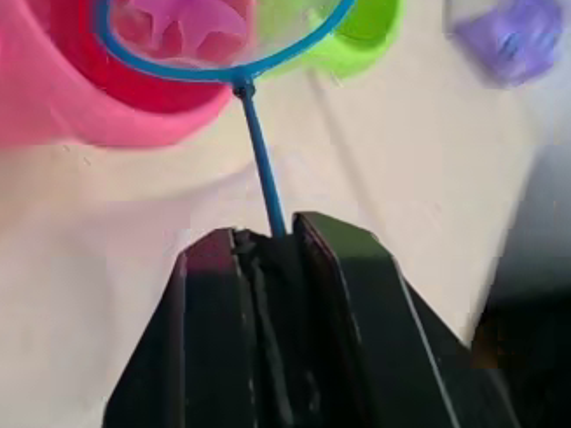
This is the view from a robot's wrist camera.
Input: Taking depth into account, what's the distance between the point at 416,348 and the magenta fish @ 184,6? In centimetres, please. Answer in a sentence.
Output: It's about 14.9 centimeters.
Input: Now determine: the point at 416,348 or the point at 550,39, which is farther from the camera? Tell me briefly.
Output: Probably the point at 550,39.
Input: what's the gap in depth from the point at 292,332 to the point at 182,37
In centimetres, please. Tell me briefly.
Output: Estimated 11.7 centimeters.
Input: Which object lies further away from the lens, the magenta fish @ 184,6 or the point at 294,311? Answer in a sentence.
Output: The magenta fish @ 184,6 is the more distant one.
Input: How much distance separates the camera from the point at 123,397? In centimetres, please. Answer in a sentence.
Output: I'd say 6.2 centimeters.
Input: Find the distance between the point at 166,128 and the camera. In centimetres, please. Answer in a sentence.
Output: The point at 166,128 sits about 20.3 centimeters away.
